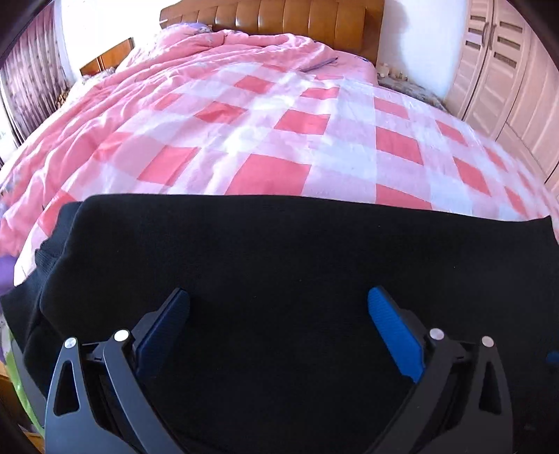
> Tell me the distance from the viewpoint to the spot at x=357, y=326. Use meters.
around 0.096 m
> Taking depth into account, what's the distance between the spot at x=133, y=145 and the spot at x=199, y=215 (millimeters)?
around 175 mm
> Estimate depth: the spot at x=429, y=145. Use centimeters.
around 20.9 cm
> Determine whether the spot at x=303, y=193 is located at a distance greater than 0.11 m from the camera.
yes
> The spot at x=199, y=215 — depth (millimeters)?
around 121 mm
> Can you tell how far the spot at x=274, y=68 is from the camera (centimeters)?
around 34.8 cm
